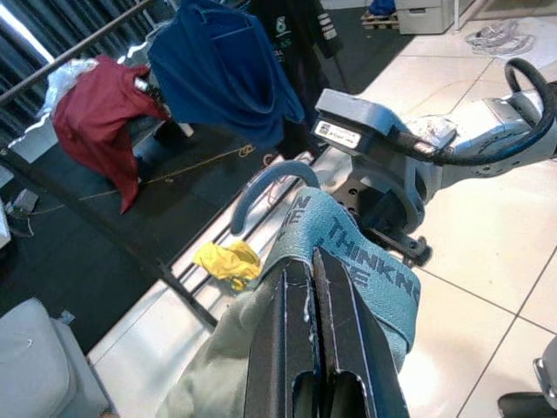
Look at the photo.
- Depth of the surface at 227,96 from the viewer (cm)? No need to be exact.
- Approx. 107 cm
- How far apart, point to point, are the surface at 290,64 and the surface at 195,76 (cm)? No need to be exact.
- Approx. 29 cm
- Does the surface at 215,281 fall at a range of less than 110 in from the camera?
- Yes
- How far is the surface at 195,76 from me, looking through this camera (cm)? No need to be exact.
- Approx. 105 cm
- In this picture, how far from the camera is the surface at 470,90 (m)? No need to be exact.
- Approx. 1.45 m
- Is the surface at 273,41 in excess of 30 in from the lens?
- Yes
